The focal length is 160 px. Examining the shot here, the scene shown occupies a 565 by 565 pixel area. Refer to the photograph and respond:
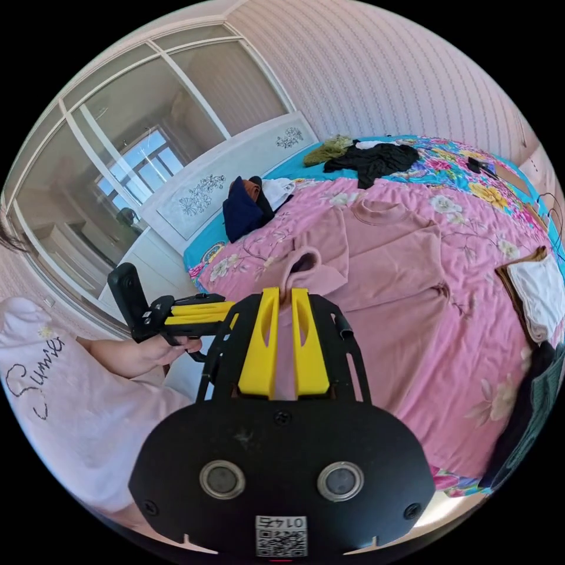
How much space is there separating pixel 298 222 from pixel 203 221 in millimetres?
791

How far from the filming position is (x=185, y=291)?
1.26 metres

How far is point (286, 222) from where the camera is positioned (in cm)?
61.6

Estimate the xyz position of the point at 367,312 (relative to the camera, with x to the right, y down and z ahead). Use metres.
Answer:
(0.160, 0.045, 0.288)

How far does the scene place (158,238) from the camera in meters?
0.97

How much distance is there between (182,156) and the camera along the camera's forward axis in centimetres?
233.9

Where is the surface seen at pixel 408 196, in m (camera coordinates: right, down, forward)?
(0.406, -0.298, 0.394)

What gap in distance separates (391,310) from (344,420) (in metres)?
0.28

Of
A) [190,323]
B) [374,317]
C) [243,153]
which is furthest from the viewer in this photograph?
[243,153]

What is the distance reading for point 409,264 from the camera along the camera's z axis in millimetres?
285

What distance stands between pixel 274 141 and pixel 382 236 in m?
1.36

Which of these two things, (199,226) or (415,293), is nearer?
(415,293)

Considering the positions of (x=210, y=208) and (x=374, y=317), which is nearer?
(x=374, y=317)

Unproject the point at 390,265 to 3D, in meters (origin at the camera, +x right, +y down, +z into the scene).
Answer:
(0.230, -0.049, 0.308)

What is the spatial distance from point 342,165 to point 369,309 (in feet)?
2.68

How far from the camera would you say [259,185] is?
0.67 metres

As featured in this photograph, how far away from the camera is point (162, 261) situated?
1.06 metres

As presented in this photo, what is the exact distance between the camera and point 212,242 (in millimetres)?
878

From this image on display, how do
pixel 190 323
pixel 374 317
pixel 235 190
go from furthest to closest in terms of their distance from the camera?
1. pixel 235 190
2. pixel 374 317
3. pixel 190 323

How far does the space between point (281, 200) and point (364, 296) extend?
572 millimetres

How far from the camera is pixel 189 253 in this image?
0.92 meters

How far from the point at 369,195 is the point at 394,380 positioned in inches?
22.21

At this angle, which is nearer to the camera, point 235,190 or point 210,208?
point 235,190
